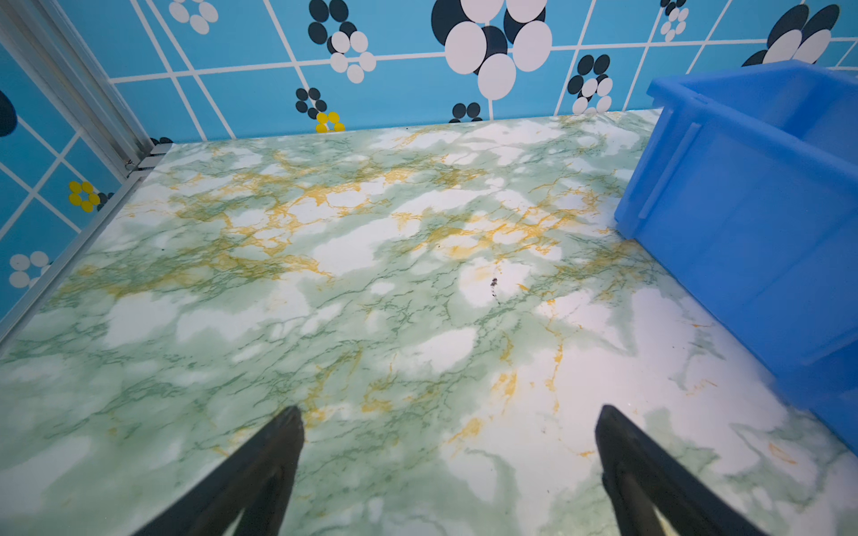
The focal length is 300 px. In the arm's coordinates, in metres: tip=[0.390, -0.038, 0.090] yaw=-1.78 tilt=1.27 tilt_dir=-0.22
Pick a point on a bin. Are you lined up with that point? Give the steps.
Bin: at (743, 222)
Spot straight below the gripper: (434, 484)
Gap right in the image ≈ 0.187 m
Gap up in the image ≈ 0.110 m
Image right, in the arm's axes = (cos(yaw), sin(yaw)) = (cos(-1.78), sin(-1.78)) = (-0.208, -0.978)
Image up, in the arm's axes = (-sin(yaw), cos(yaw)) = (0.978, -0.208)
Move = gap right · image right + gap up · image up = 0.187 · (-0.208, -0.978) + 0.110 · (0.978, -0.208) = (0.069, -0.206) m
Target = tip + move = (0.390, -0.038) + (0.069, -0.206) = (0.459, -0.244) m
Distance to move = √(0.069² + (-0.206)²) = 0.217 m
Lined up (within 0.02 m)? 0.217 ≥ 0.02, so no
